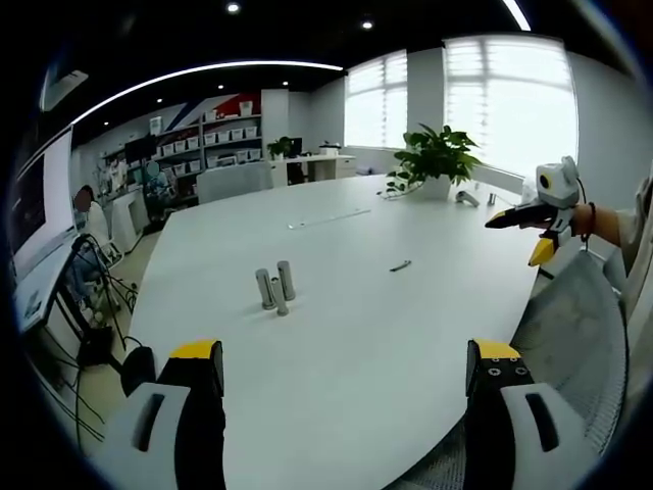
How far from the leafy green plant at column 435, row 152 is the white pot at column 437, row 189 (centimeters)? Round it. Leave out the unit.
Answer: 17
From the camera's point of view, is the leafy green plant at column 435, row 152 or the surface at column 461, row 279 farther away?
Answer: leafy green plant at column 435, row 152
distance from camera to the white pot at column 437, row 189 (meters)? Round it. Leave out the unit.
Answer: 0.88
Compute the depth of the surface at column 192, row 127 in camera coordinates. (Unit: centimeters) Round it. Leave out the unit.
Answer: 355
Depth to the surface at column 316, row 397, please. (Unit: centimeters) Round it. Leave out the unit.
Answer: 20
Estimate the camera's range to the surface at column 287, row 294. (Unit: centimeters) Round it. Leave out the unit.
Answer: 34
